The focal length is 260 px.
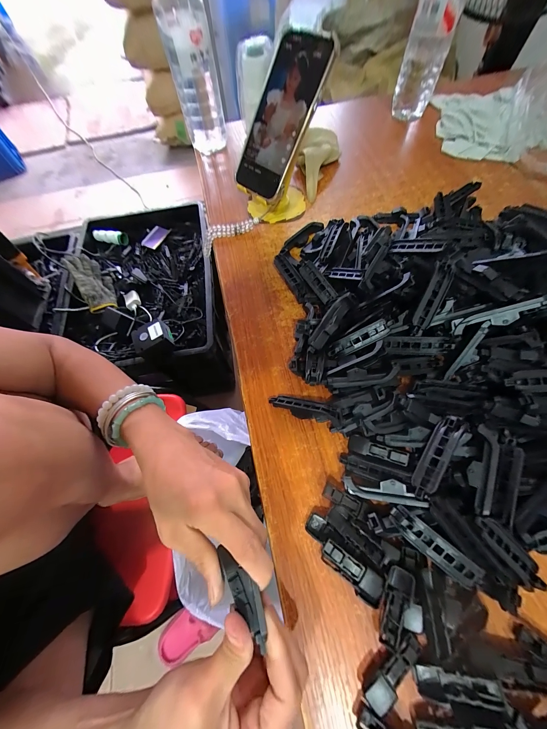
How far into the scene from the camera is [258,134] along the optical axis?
0.351 metres

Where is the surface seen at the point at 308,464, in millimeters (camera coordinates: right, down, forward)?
(34, 97, 248)

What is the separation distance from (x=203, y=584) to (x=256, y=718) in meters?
0.320

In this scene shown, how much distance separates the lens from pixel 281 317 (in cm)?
32.0

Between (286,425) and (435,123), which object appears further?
(435,123)

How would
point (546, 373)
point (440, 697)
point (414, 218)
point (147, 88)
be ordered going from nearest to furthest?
point (440, 697), point (546, 373), point (414, 218), point (147, 88)

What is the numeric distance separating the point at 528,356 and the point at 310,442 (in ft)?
0.673

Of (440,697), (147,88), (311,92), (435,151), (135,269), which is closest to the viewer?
(440,697)

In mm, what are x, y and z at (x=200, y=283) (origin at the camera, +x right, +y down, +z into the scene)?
(-224, -248, 783)

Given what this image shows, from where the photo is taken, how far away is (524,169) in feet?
1.391

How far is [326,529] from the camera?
0.721ft

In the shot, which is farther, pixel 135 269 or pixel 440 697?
pixel 135 269

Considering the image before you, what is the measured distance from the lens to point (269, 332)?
0.313 m

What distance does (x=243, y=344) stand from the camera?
30.6cm

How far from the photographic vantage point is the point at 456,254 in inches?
10.10

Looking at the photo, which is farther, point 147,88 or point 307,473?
point 147,88

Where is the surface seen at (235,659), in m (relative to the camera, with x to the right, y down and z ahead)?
(-0.023, 0.177, 0.153)

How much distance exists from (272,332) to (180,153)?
74.80 inches

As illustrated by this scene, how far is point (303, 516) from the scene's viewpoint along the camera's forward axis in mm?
230

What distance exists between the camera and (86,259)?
77.3 centimetres

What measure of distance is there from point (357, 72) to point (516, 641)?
1.113 m

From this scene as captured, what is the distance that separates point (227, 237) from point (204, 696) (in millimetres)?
449

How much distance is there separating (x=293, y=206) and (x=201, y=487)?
410mm
